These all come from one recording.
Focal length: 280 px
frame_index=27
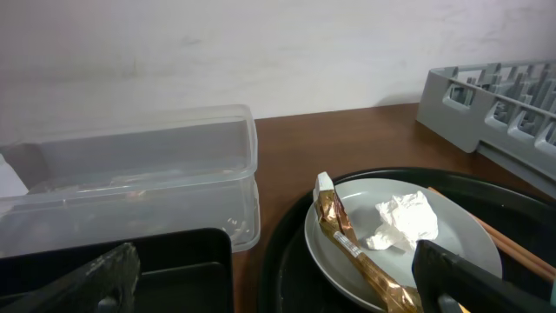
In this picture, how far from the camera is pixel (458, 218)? 321 mm
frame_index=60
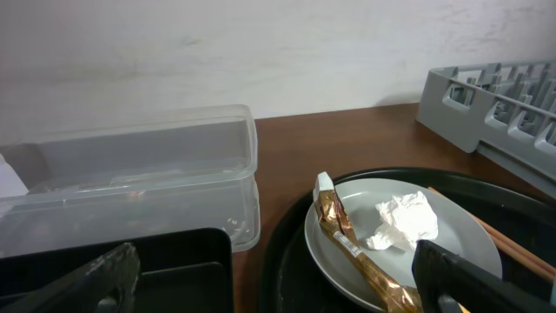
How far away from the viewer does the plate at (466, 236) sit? 305 mm
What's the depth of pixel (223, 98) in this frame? 609 mm
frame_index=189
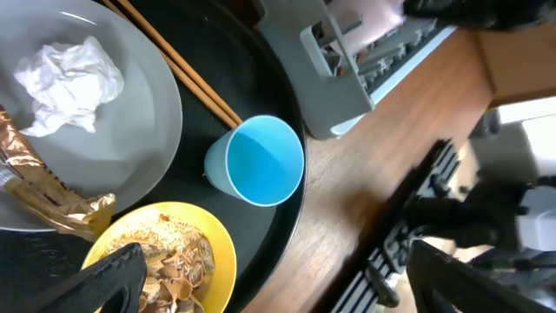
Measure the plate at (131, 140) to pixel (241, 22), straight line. 177 mm
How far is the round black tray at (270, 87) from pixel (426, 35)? 382 mm
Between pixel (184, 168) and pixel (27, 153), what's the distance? 123 mm
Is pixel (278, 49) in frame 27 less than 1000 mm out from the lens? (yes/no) Yes
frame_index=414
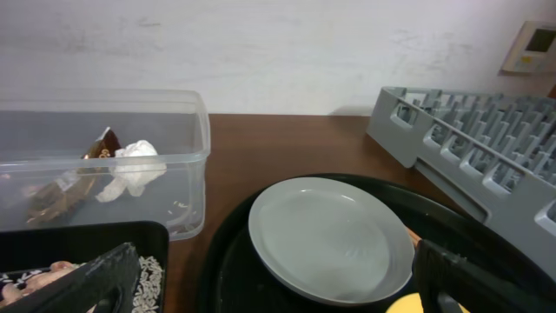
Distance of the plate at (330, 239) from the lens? 339 mm
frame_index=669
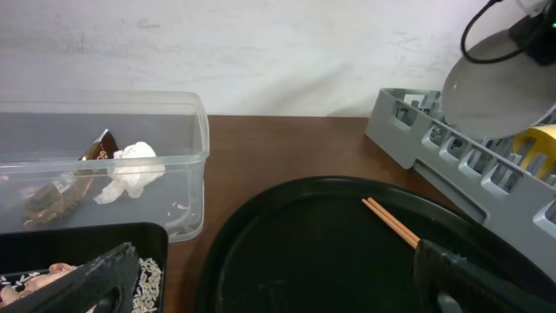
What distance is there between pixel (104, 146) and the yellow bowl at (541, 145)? 623 mm
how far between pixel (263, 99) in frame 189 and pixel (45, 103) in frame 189 211 mm
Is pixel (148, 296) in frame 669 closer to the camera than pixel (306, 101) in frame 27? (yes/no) Yes
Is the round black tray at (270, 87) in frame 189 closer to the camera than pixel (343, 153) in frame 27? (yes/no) Yes
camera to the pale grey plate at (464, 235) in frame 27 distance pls 306 mm
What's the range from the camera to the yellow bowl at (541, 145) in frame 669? 412 mm
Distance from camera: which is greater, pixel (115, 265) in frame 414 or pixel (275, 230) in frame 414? Pixel (275, 230) in frame 414
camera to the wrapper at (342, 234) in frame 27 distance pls 288 mm
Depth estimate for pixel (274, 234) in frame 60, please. 309 mm
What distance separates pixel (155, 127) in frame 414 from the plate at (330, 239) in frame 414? 296 mm
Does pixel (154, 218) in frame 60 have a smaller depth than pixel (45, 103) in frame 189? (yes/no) No
